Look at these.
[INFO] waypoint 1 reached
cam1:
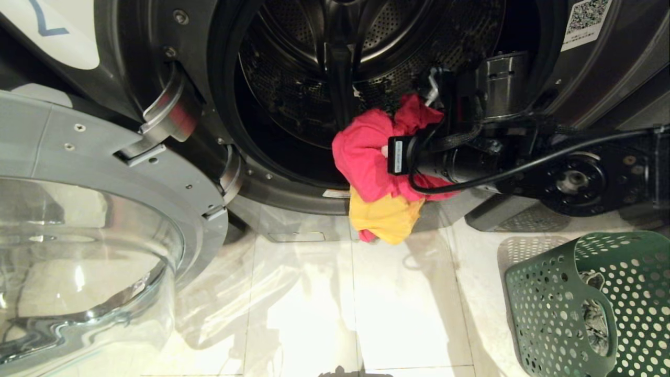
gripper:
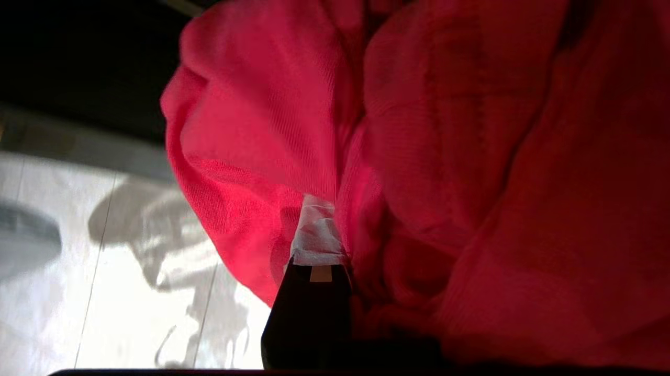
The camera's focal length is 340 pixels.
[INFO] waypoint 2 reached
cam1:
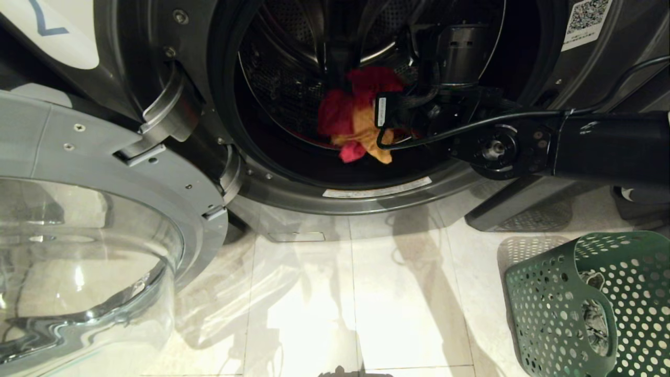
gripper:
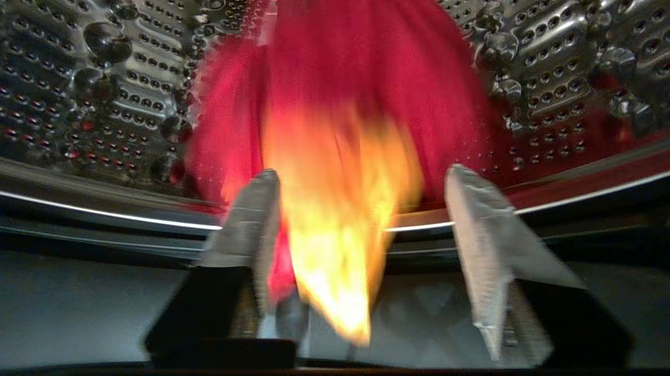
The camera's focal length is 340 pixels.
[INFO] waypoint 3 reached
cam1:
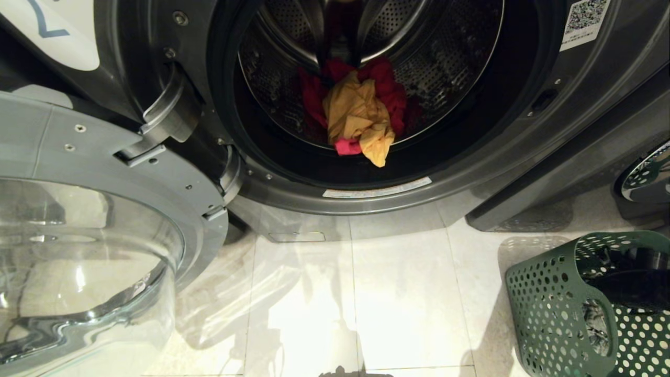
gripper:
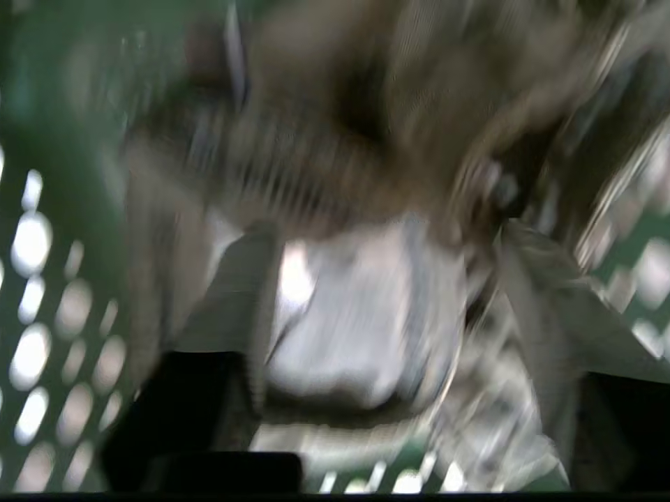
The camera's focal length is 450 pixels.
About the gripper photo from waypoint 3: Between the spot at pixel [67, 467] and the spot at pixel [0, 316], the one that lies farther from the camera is the spot at pixel [67, 467].
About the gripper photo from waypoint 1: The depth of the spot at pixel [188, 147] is 109 millimetres.
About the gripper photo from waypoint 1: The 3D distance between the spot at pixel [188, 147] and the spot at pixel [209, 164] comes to 8 millimetres.
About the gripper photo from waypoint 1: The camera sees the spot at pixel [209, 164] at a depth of 113 millimetres.
